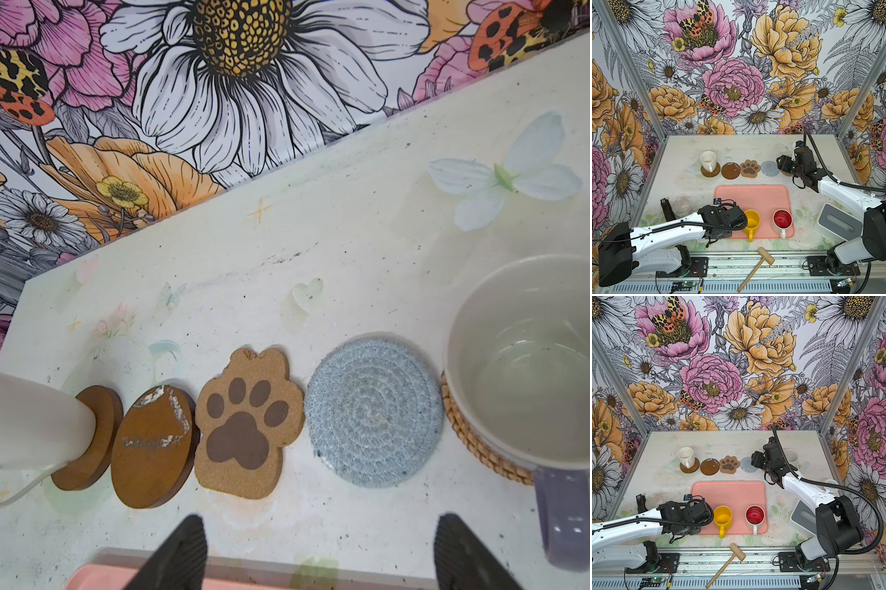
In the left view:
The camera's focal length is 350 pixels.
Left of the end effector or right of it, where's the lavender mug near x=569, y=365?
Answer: right
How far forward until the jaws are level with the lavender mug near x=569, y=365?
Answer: about 11.8cm
